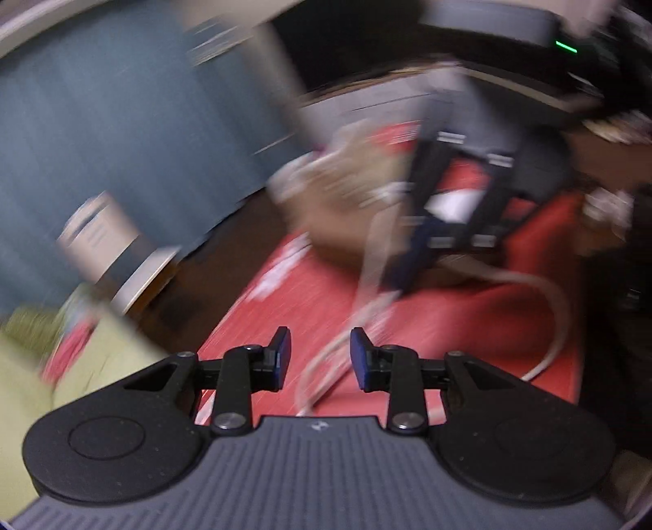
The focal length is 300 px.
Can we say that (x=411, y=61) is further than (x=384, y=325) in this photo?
Yes

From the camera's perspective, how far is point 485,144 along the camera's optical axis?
13.6cm

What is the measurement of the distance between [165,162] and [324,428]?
2.643 m

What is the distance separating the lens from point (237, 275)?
6.203 ft

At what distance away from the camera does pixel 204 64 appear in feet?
6.934

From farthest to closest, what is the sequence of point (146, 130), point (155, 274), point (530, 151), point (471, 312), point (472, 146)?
point (146, 130) > point (155, 274) > point (471, 312) > point (472, 146) > point (530, 151)

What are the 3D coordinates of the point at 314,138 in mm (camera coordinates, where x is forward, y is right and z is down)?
(2709, -43, -1130)

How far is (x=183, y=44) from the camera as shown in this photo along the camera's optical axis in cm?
207.6

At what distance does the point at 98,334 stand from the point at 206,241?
4.665 feet

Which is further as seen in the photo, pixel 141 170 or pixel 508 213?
pixel 141 170

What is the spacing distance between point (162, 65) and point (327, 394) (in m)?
2.873

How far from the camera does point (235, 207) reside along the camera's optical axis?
276.6cm

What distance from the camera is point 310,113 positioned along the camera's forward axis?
2.264 m

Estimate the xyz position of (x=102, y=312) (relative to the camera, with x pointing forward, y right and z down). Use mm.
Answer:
(1521, -1343, 328)

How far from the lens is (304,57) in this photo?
1.967 metres

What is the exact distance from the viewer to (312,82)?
2.120 meters

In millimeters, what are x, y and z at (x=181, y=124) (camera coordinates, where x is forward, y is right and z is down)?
(2262, -1192, -1170)

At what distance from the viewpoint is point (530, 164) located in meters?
0.123

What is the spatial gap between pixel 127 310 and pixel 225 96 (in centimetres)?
199.0

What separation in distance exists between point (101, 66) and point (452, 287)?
279.0 centimetres

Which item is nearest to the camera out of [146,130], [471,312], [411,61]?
[471,312]

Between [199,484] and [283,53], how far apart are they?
258.4 centimetres

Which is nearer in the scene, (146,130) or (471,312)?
(471,312)
